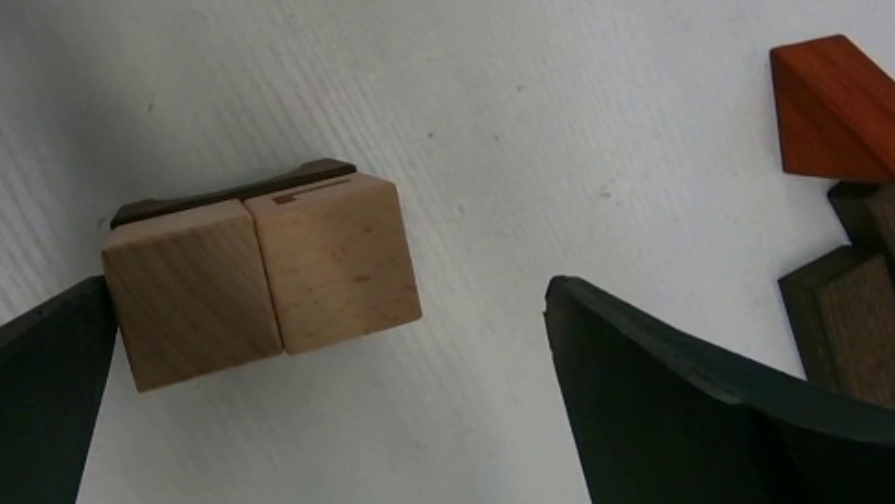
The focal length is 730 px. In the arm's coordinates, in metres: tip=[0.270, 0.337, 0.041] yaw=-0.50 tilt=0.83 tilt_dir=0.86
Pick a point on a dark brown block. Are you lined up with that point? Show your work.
Dark brown block: at (840, 304)
Where the gripper would land, going straight down: (336, 275)
Error right in the image ≈ 0.174 m
Error up in the image ≈ -0.026 m
Image right, in the arm's axes = (cos(yaw), sin(yaw)) = (cos(-0.50), sin(-0.50)) = (0.878, -0.479)
Image up, in the arm's axes = (-sin(yaw), cos(yaw)) = (0.479, 0.878)
Move = error right × image right + error up × image up = 0.174 × (0.878, -0.479) + (-0.026) × (0.479, 0.878) = (0.140, -0.106) m
Goal = tip + move = (0.270, 0.337) + (0.140, -0.106) = (0.410, 0.231) m
Length of the move = √(0.140² + (-0.106)²) = 0.176 m
Lined up (within 0.02 m)? 0.176 ≥ 0.02, so no
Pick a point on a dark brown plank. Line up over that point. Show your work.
Dark brown plank: at (318, 168)
Where the gripper would land, going straight down: (336, 275)
Error right in the image ≈ 0.004 m
Error up in the image ≈ 0.019 m
Image right, in the arm's axes = (cos(yaw), sin(yaw)) = (cos(-0.50), sin(-0.50)) = (0.878, -0.479)
Image up, in the arm's axes = (-sin(yaw), cos(yaw)) = (0.479, 0.878)
Move = error right × image right + error up × image up = 0.004 × (0.878, -0.479) + 0.019 × (0.479, 0.878) = (0.013, 0.015) m
Goal = tip + move = (0.270, 0.337) + (0.013, 0.015) = (0.283, 0.352) m
Length of the move = √(0.013² + 0.015²) = 0.01985 m
Already lined up (within 0.02 m)? 0.01985 < 0.02, so yes
